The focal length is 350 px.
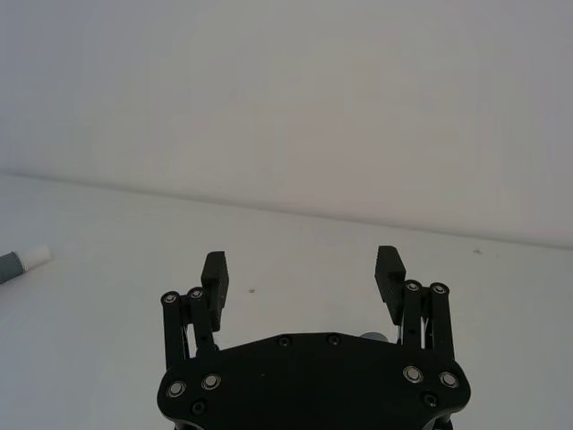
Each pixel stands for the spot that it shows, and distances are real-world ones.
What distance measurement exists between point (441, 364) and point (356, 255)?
0.317m

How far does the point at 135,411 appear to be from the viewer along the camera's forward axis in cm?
25.8

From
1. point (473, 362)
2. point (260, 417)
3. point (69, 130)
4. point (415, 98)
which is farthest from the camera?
point (69, 130)

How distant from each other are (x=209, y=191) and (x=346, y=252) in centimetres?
23.4

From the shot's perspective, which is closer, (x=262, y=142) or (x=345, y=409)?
(x=345, y=409)

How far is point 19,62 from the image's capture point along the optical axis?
1.582ft

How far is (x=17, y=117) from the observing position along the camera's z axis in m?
0.530

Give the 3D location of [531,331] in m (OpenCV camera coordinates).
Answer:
(0.227, 0.109, 0.326)

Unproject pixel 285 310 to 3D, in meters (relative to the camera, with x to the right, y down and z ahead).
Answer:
(-0.003, 0.094, 0.345)

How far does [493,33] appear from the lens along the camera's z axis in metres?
0.357

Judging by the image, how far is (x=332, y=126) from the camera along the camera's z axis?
1.436 ft

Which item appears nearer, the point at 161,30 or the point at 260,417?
the point at 260,417

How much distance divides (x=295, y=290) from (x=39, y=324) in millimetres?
250

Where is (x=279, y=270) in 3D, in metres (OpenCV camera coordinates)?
(-0.010, 0.064, 0.400)

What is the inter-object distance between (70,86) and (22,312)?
12.37 inches

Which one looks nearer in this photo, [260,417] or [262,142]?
[260,417]

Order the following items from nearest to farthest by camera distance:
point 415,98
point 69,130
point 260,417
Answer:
point 260,417
point 415,98
point 69,130

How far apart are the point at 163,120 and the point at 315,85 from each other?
0.734ft

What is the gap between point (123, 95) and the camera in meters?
0.487

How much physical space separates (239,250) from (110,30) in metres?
0.324

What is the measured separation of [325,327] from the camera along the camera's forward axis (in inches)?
12.78

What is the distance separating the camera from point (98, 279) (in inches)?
15.23

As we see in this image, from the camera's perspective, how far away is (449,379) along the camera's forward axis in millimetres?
103
